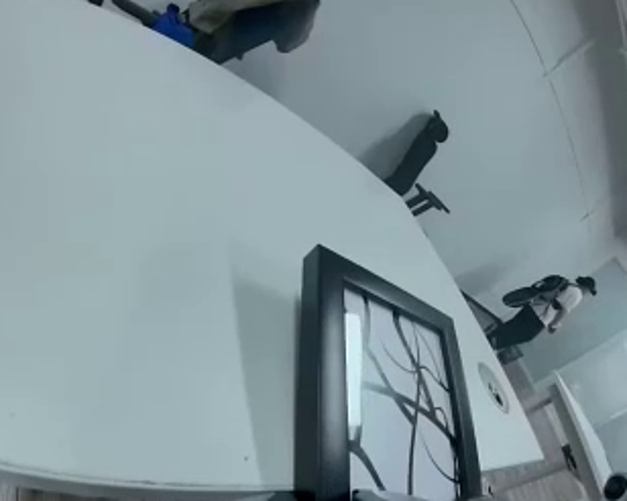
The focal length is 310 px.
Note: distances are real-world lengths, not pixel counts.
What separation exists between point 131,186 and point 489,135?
3046mm

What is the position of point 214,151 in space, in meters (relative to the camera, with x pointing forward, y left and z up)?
(0.271, 0.085, 0.088)

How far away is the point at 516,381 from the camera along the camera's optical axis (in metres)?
3.44

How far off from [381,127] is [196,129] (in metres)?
2.32

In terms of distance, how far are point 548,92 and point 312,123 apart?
6.841 ft

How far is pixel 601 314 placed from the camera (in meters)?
3.86

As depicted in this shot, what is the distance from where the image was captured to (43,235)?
0.372 feet

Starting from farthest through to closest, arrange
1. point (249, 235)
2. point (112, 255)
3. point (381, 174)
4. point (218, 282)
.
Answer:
1. point (381, 174)
2. point (249, 235)
3. point (218, 282)
4. point (112, 255)

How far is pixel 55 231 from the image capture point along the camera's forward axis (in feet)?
0.39

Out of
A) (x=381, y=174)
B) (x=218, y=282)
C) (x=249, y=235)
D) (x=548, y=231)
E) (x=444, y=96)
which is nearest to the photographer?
(x=218, y=282)

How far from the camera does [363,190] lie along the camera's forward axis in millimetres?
515

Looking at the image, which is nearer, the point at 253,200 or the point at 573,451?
the point at 253,200

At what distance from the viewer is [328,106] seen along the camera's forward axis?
85.48 inches

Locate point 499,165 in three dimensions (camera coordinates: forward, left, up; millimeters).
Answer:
(2785, -1764, 896)

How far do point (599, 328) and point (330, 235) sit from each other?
5.87 metres

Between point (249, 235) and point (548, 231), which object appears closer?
point (249, 235)

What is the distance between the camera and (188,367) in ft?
0.37

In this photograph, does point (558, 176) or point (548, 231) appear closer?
point (558, 176)

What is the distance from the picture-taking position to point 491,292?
432.2 cm

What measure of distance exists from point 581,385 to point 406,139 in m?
4.67

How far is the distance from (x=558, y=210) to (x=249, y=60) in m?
3.75

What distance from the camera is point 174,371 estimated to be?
0.354ft

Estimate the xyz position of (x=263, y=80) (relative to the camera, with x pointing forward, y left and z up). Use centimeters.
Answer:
(194.9, 31.2, 109.3)
